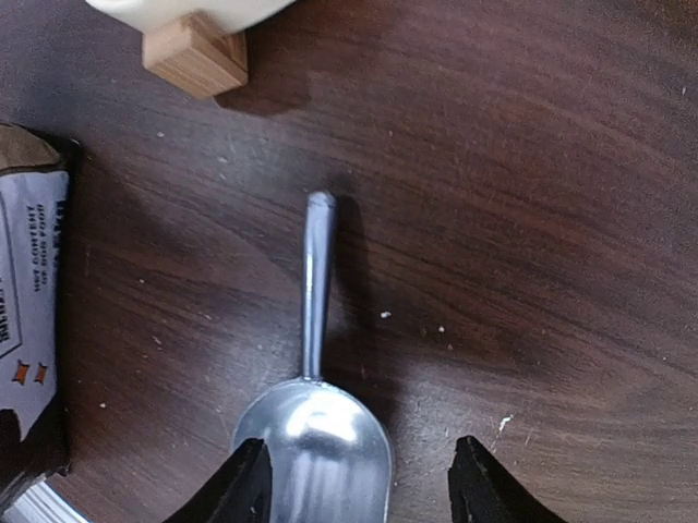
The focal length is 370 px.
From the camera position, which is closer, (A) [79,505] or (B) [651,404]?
(B) [651,404]

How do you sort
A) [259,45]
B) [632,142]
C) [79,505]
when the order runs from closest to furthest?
[632,142]
[259,45]
[79,505]

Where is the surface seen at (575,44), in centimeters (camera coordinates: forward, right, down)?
(11.2, 8.8, -8.6)

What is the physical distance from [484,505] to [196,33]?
0.155 m

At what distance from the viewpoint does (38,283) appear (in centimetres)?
14.0

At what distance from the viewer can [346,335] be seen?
0.141m

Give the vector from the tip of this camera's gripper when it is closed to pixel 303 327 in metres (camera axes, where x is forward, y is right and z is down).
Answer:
(0.034, -0.019, -0.031)

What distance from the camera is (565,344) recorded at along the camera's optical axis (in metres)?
0.124

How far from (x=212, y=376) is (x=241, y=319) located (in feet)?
0.111

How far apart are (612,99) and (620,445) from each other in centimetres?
14.7

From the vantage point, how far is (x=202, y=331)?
0.154 metres

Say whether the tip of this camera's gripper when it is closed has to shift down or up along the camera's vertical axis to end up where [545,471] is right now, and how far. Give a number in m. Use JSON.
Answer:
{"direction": "down", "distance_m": 0.038}

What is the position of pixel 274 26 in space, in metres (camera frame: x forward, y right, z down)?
(0.136, -0.035, -0.100)

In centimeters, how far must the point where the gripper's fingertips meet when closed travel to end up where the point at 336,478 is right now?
5.0

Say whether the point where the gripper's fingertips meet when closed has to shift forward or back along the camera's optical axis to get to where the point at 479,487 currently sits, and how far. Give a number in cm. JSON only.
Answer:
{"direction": "back", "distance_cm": 2.5}

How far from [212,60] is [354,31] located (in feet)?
0.191

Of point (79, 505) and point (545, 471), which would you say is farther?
point (79, 505)

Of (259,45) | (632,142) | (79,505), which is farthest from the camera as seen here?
(79,505)

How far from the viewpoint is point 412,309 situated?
0.135 metres

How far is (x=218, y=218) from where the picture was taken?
0.148 metres

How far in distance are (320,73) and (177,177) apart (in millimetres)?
77

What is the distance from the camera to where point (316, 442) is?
0.433ft

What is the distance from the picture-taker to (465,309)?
0.131 meters

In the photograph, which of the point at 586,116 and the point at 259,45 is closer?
the point at 586,116

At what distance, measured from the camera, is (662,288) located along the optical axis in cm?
11.3

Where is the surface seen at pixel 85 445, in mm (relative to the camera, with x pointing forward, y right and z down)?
(186, -186, 129)

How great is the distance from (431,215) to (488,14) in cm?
8.6
